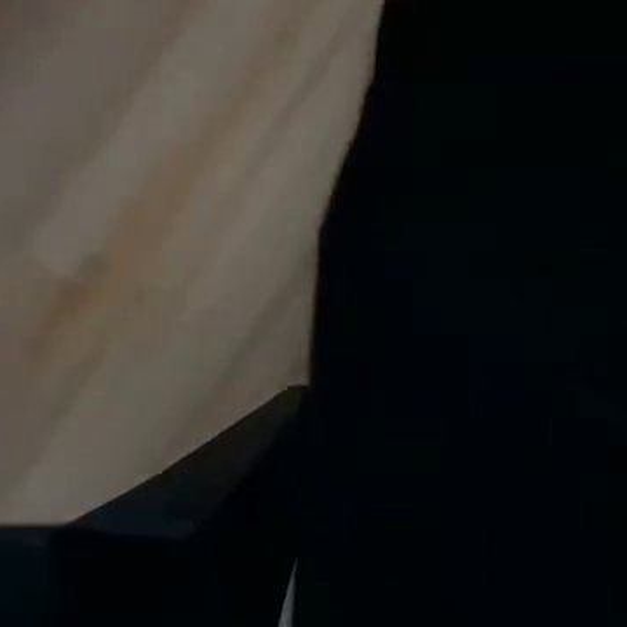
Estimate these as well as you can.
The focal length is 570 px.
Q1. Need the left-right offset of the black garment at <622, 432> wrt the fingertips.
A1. 0.025 metres to the right.

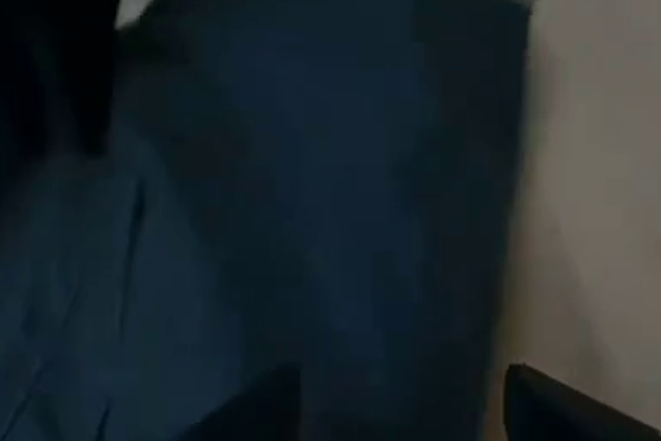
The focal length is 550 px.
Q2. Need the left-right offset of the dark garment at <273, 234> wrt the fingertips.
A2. 0.042 metres to the left.

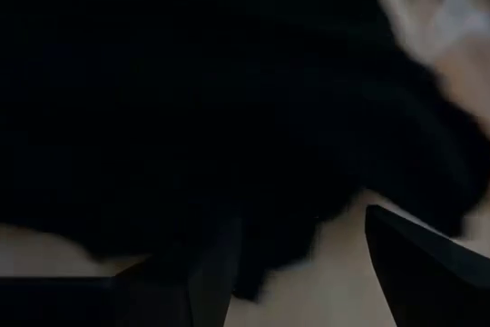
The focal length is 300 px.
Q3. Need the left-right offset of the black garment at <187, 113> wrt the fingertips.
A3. 0.055 metres to the left.

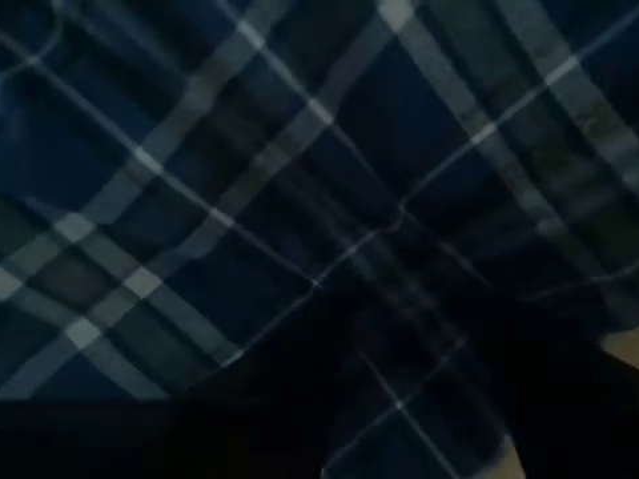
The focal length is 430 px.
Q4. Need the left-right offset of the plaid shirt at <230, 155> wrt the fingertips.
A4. 0.045 metres to the left.

